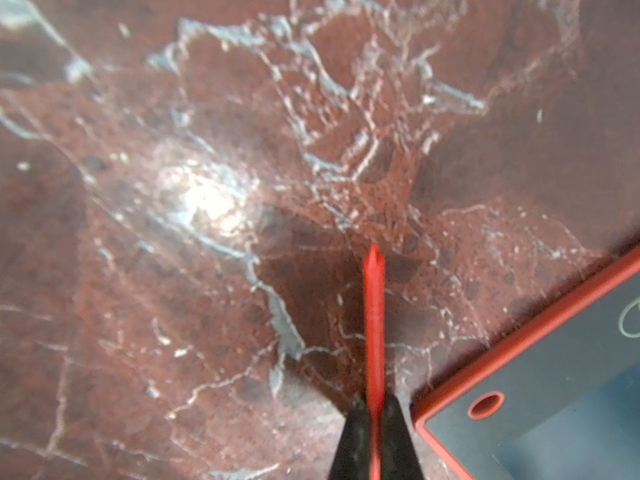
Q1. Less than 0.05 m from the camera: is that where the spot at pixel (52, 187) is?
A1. No.

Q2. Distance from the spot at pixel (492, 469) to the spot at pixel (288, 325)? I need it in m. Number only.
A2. 0.080

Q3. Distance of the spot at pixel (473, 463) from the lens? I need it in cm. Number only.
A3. 10.0

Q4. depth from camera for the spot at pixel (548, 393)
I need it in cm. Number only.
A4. 9.0

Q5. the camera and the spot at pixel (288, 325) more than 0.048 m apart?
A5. Yes.

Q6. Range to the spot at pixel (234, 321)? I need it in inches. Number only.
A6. 3.4

